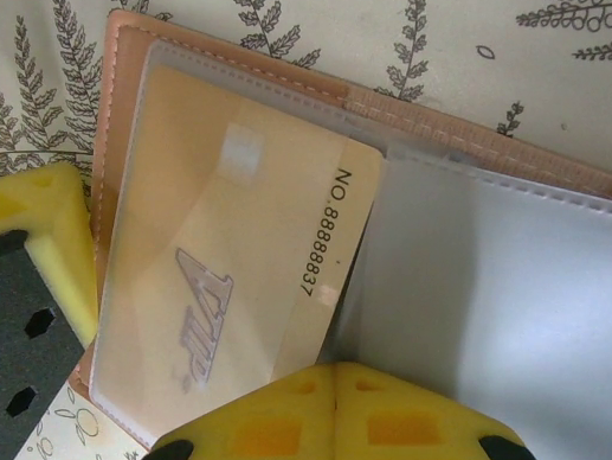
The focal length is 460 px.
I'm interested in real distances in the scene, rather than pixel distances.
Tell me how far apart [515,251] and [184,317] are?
0.070m

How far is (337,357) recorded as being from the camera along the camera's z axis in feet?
0.298

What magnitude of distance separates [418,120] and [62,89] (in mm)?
93

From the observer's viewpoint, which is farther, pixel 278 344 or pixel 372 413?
pixel 278 344

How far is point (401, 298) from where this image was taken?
0.082 meters

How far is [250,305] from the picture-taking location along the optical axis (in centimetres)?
9.4

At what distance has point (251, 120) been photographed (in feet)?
0.285

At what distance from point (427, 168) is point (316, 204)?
0.068 feet

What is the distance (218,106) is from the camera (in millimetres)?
90

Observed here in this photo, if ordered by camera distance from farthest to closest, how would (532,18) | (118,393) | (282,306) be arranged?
(118,393) > (282,306) > (532,18)

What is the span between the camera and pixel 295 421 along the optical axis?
0.236 ft

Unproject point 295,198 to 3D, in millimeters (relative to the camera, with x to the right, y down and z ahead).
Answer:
(-2, -6, 85)

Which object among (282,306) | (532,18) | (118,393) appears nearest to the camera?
(532,18)

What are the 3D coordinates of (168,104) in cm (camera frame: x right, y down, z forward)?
(-2.8, -2.6, 9.6)

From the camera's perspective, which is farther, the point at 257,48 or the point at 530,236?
the point at 257,48

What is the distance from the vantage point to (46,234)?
89 millimetres

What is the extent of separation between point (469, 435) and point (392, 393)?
15 millimetres

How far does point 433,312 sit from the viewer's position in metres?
0.079

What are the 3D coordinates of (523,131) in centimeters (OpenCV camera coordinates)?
(3.5, -1.6, 7.3)

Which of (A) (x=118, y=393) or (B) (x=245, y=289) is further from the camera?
(A) (x=118, y=393)

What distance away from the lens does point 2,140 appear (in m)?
0.134

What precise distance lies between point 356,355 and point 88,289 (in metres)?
0.061

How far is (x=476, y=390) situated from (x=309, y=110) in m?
0.057
